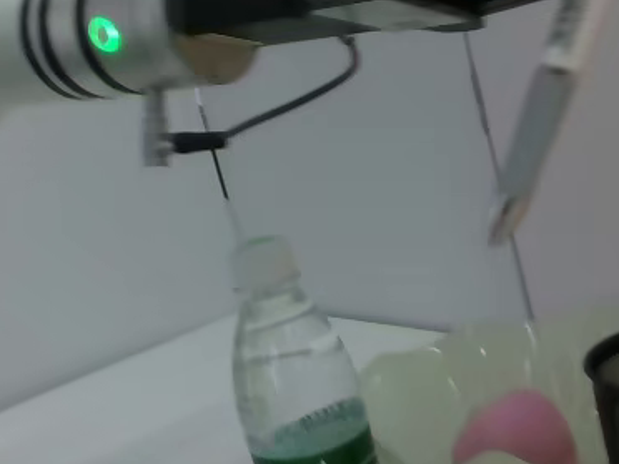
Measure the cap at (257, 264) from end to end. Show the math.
Real size: about 2.9 cm
Opposite edges: (234, 271), (293, 254)
Size in the image = sqrt((293 - 234)^2 + (271 - 254)^2) = 61 px
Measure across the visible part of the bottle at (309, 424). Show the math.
Real size: about 5.7 cm
Opposite edges: (247, 440), (365, 411)
Size in the image = sqrt((365 - 247)^2 + (440 - 411)^2) = 122 px
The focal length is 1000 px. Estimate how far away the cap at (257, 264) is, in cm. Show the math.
Distance from the camera = focal length * real size / size in the image = 1000 * 2.9 / 61 = 47.5 cm
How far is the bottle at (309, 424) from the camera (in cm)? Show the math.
Distance from the camera = focal length * real size / size in the image = 1000 * 5.7 / 122 = 46.7 cm
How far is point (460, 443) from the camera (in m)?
0.547
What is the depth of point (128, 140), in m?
1.052
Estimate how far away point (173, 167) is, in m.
1.079
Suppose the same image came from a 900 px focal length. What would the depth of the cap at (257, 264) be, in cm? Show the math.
Distance from the camera = focal length * real size / size in the image = 900 * 2.9 / 61 = 42.8 cm
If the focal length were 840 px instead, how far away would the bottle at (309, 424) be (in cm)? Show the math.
Distance from the camera = focal length * real size / size in the image = 840 * 5.7 / 122 = 39.2 cm
